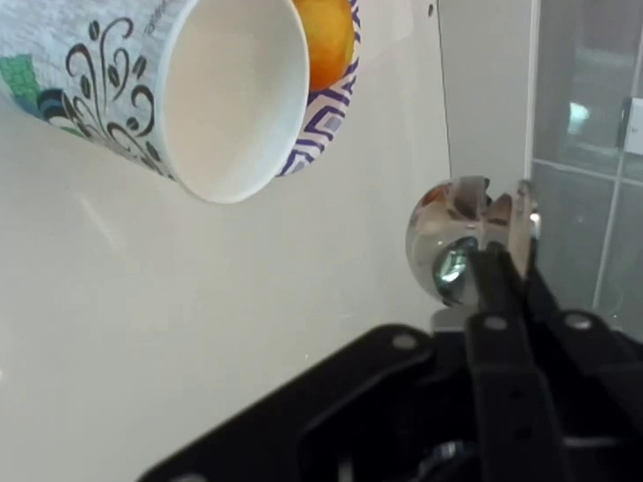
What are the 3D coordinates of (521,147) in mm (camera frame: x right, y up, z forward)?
(220, 103, 698)

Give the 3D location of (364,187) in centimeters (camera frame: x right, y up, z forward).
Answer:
(4.0, 5.0, 60.4)

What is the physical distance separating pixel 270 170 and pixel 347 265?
343 millimetres

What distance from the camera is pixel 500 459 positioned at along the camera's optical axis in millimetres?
82

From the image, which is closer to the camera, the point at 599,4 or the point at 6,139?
the point at 6,139

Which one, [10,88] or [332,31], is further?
[332,31]

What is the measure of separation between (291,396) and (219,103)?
7.78 inches

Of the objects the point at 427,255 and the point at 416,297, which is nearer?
the point at 427,255

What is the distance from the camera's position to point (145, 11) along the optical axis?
0.225 m

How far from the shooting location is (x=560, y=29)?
22.96 inches

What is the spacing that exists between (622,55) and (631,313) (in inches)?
14.81

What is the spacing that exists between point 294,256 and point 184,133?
29.1 cm

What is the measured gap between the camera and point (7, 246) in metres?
0.314

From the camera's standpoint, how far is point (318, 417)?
0.100 metres

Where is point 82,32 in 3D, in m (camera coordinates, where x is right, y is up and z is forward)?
(-0.085, 0.075, 0.239)

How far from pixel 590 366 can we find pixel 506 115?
24.03 inches

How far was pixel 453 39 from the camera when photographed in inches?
25.25

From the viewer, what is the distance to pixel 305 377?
112 millimetres

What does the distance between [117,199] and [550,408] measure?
1.008 feet

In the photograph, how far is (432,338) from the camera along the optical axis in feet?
0.403

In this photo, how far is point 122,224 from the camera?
0.368 metres

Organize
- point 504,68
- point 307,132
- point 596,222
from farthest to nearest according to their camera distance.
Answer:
point 596,222 > point 504,68 > point 307,132

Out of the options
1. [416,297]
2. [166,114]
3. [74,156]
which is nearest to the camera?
[166,114]
